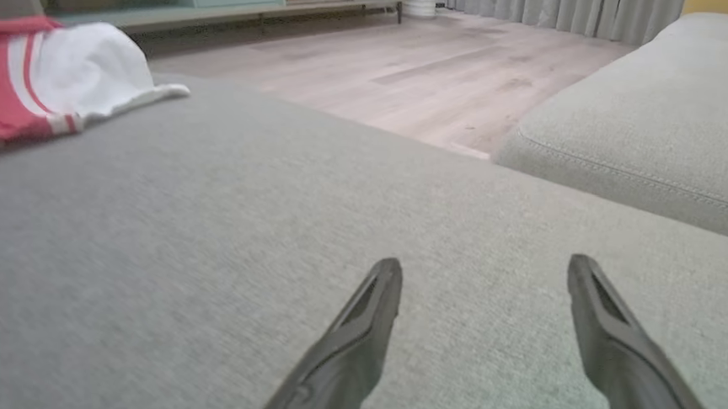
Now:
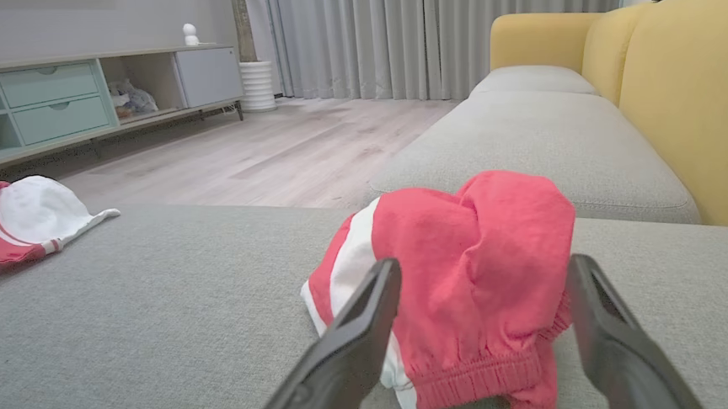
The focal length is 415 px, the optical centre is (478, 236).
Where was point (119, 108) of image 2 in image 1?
out of view
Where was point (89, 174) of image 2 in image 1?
[250, 49]
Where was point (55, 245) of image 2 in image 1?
[69, 123]
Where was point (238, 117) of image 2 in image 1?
[397, 20]
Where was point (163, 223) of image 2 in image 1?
[224, 121]
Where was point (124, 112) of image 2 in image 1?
out of view
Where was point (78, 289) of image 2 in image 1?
[26, 212]
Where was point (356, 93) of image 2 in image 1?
[518, 16]
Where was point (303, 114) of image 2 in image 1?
[459, 28]
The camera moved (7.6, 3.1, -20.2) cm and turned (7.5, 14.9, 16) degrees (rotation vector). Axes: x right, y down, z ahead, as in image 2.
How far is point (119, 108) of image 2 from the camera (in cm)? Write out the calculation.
Match in image 1: out of view, so can't triangulate
Estimated depth ≈ 213.4 cm
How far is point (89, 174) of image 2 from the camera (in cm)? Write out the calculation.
Match in image 1: (250, 49)
Lens distortion: too large to triangulate
Estimated depth ≈ 182.0 cm
